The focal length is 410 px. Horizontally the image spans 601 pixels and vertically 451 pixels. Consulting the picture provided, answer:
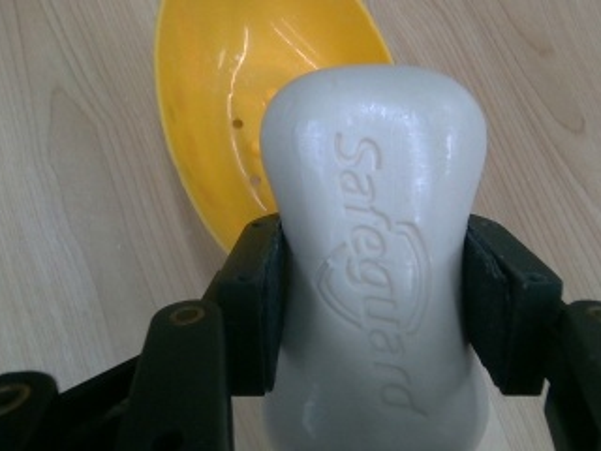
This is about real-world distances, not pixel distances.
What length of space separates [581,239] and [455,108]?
0.150 meters

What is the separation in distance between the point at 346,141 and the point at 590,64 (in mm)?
195

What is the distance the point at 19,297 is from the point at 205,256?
78 mm

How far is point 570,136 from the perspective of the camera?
185 millimetres

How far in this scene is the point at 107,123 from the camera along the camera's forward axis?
0.189 meters

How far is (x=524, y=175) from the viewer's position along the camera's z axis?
7.17 inches

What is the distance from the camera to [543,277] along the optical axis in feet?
0.211

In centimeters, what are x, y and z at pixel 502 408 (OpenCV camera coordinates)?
(8.7, 7.9, 16.8)

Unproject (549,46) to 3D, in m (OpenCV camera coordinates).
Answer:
(0.125, -0.090, 0.193)

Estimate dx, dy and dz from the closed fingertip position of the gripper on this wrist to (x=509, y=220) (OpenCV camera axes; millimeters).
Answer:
(77, -11, 68)

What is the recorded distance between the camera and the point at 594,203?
18.0 cm

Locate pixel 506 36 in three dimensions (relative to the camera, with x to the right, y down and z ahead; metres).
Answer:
(0.102, -0.094, 0.194)

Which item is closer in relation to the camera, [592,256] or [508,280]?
[508,280]

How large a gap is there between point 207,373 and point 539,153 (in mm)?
188

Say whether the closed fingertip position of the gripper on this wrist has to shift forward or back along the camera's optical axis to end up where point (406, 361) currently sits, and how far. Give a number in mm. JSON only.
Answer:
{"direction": "back", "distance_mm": 38}

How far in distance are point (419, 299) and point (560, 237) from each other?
0.473 feet

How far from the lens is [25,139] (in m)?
0.189

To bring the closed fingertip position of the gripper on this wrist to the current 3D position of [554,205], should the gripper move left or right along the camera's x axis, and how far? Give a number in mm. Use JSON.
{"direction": "right", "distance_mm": 100}

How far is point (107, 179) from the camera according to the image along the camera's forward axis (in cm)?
18.5

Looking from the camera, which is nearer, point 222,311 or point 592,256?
point 222,311

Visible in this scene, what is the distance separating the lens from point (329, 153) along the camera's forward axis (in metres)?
0.071

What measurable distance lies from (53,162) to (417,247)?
0.577 feet

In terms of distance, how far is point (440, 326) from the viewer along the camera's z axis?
7.5 cm

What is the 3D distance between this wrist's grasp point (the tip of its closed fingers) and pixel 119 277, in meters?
0.117

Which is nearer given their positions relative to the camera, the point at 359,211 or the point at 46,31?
the point at 359,211
